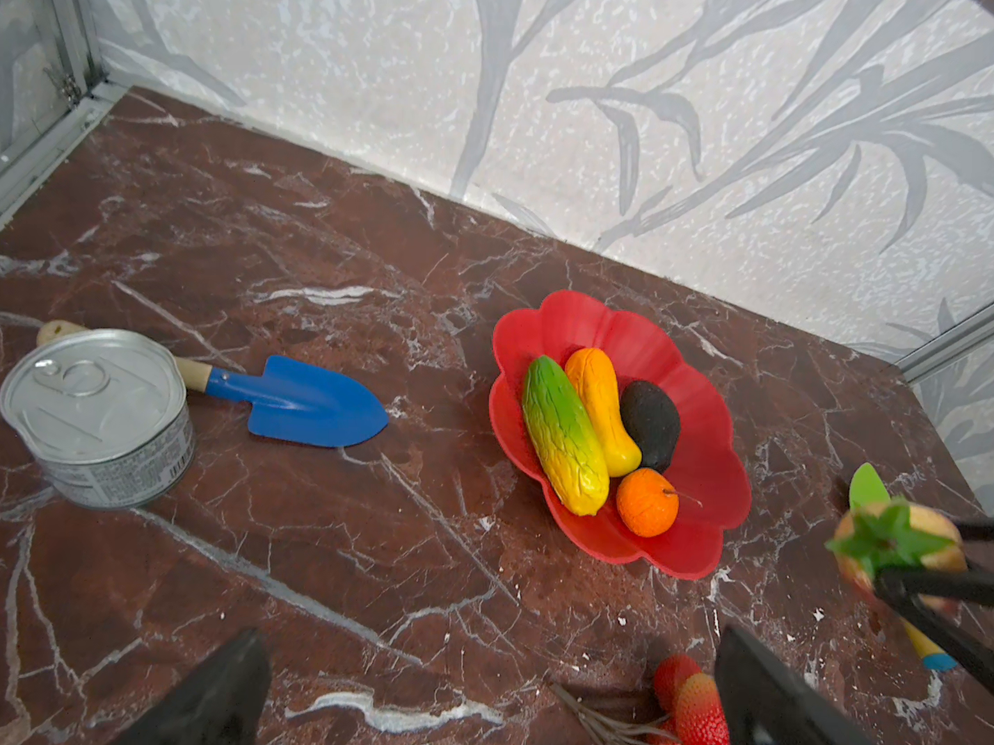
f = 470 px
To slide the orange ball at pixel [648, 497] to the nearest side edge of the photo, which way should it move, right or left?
right
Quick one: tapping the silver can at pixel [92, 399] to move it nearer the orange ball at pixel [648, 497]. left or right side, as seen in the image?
left
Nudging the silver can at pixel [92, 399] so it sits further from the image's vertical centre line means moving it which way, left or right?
left
